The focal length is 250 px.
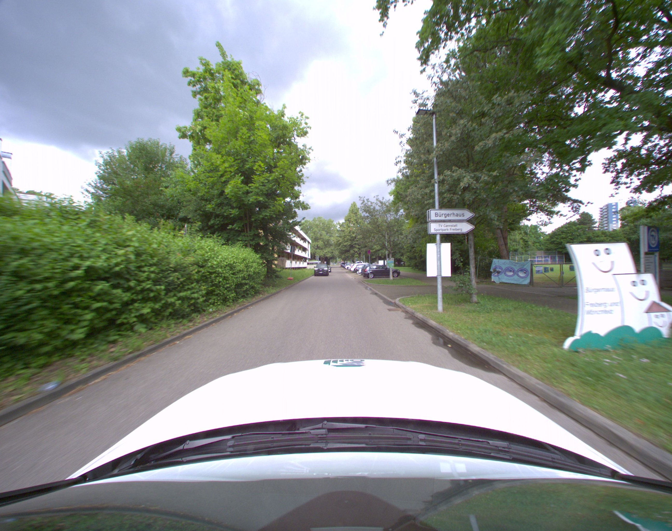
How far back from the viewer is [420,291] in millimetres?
14541

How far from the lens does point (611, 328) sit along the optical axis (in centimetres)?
432

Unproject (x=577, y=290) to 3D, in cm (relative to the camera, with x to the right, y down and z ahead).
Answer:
(404, 44, 429)

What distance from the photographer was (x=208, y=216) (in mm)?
13599

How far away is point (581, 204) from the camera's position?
17.3 m

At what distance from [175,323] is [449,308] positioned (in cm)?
762

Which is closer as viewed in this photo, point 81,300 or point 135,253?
point 81,300

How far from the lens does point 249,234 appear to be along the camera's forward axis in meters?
13.8

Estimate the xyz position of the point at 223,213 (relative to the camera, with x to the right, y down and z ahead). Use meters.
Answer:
(-6.05, -2.58, 13.01)

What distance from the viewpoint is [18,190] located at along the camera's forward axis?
4.66m

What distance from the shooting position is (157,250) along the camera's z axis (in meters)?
5.60

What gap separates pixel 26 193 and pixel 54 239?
2.09m

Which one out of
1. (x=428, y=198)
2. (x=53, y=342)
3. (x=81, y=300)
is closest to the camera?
(x=53, y=342)

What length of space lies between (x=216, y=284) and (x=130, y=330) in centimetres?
316

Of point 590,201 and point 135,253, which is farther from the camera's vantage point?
point 590,201

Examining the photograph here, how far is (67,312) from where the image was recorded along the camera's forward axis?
12.0 feet

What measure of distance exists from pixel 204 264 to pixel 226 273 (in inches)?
41.3

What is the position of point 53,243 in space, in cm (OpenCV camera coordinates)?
(-403, -29, 353)

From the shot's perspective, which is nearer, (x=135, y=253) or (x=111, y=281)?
(x=111, y=281)

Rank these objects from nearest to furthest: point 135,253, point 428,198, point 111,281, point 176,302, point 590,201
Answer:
point 111,281 → point 135,253 → point 176,302 → point 428,198 → point 590,201

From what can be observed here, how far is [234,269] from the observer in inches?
364

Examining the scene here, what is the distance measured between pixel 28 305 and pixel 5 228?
3.41 ft

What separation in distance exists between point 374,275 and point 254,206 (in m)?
17.7
